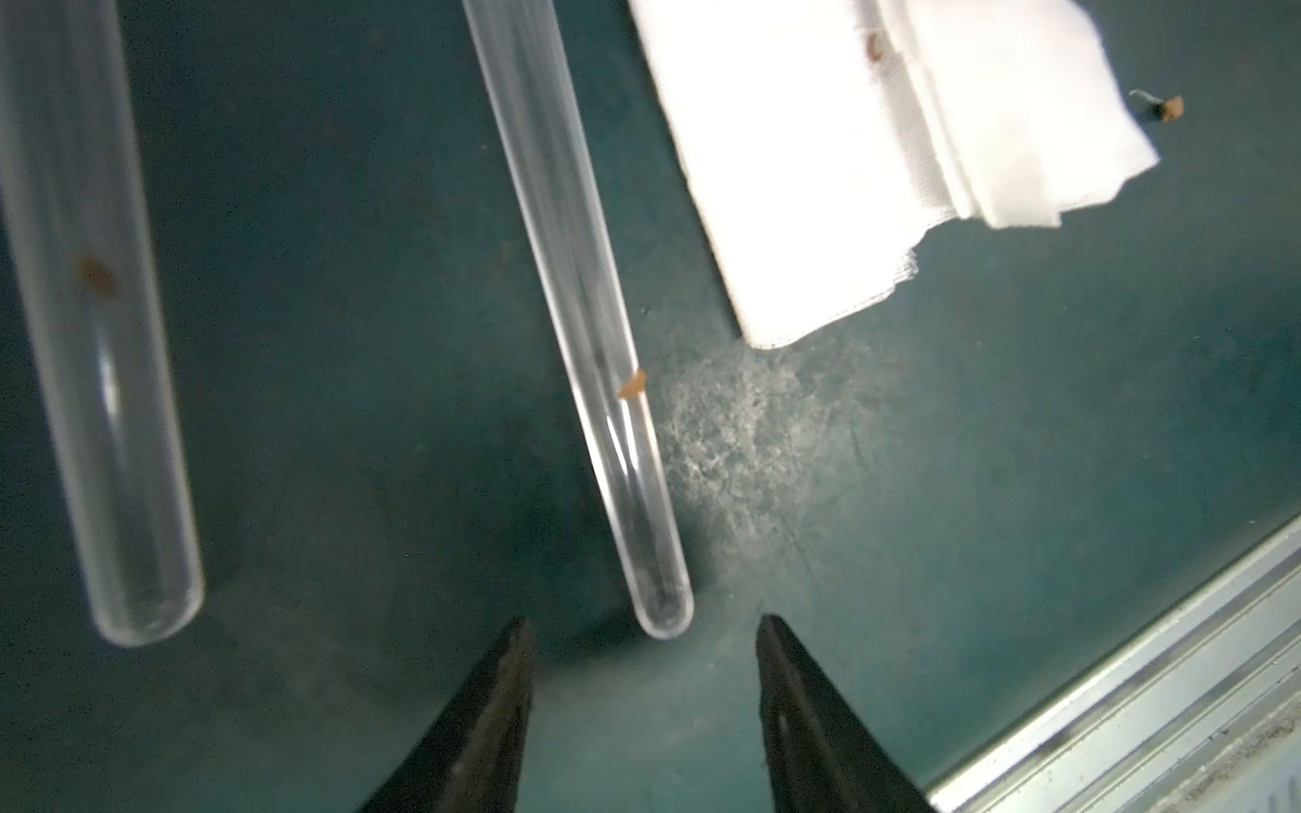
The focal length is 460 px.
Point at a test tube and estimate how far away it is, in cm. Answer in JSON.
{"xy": [512, 26], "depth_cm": 8.6}
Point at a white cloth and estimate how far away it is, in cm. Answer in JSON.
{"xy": [860, 122], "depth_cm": 10.3}
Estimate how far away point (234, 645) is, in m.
0.094
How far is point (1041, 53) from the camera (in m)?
0.099
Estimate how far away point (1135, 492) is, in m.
0.141
